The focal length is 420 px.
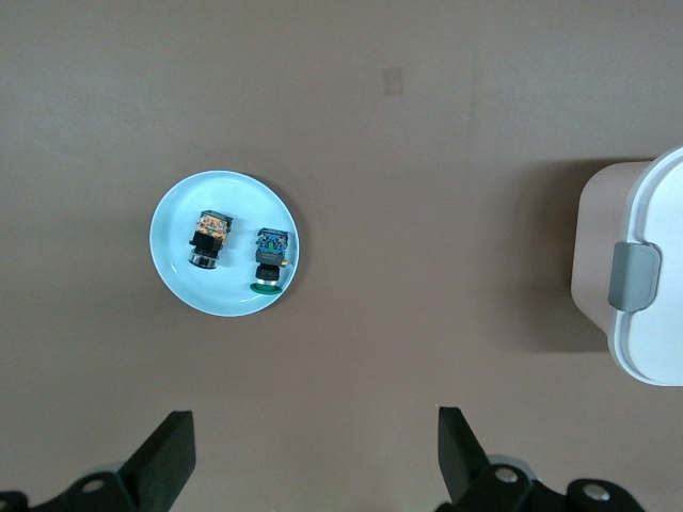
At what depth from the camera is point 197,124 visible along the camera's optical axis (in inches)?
19.30

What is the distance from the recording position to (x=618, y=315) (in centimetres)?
39.1

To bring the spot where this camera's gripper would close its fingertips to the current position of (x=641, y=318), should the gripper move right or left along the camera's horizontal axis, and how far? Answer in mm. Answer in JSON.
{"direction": "right", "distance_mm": 291}

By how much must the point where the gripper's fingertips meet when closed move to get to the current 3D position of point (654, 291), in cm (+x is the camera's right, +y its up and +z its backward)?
(29.6, 3.3, -21.4)

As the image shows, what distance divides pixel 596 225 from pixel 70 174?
62.0 cm

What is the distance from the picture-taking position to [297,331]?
558 millimetres

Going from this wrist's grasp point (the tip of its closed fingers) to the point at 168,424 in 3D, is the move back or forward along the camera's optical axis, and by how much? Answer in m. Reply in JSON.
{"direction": "back", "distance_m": 0.026}

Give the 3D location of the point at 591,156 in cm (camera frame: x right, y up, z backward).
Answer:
(29.8, 12.6, -49.6)

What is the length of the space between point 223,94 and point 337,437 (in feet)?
1.59

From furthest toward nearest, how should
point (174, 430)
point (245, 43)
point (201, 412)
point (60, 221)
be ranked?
1. point (201, 412)
2. point (60, 221)
3. point (245, 43)
4. point (174, 430)

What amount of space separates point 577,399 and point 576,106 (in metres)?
0.40

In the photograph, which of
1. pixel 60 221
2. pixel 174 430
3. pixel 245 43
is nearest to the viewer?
pixel 174 430

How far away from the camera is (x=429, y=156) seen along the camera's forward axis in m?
0.50

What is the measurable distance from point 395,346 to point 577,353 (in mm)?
251

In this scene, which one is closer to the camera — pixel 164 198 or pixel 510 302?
pixel 164 198

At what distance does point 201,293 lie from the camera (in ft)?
1.78

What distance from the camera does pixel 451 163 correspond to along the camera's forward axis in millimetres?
499

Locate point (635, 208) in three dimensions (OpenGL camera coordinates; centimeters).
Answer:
(26.0, 4.7, -36.7)

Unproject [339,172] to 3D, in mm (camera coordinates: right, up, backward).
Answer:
(-6, 107, -503)

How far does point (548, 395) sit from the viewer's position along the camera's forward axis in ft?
1.90

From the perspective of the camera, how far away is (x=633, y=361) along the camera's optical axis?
0.40 meters

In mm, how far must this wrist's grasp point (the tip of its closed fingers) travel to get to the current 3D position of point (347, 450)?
492

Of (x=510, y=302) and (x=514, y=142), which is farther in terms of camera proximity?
(x=510, y=302)

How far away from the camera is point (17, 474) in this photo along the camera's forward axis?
0.62 m

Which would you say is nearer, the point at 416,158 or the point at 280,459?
the point at 416,158

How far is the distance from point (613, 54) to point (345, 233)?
36.9 cm

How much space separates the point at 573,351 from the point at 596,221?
0.670ft
